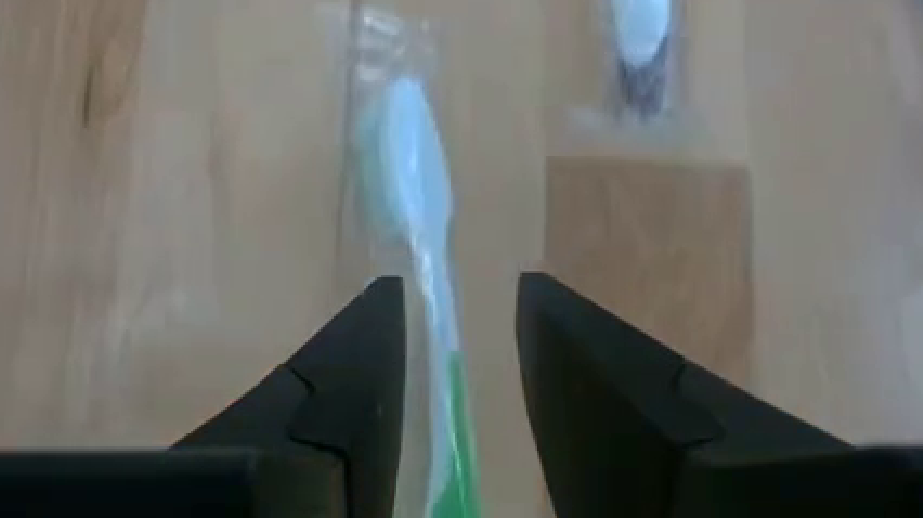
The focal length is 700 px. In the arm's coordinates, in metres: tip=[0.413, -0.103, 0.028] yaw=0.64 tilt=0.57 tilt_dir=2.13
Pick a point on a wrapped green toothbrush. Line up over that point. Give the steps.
Wrapped green toothbrush: pixel (417, 209)
Where the gripper would land: (444, 301)
Offset right in the image ≈ -0.005 m
Offset up in the image ≈ 0.018 m
Image right, in the arm's axes = (cos(yaw), sin(yaw)) = (cos(0.64), sin(0.64)) = (0.802, 0.597)
Image up, in the arm's axes = (-sin(yaw), cos(yaw)) = (-0.597, 0.802)
Move = offset right × image right + offset up × image up = -0.005 × (0.802, 0.597) + 0.018 × (-0.597, 0.802) = (-0.015, 0.011) m
Target = tip + move = (0.413, -0.103) + (-0.015, 0.011) = (0.398, -0.092) m
Length of the move = √((-0.015)² + 0.011²) = 0.019 m
Lined up before moving (within 0.02 m)? 0.019 < 0.02, so yes
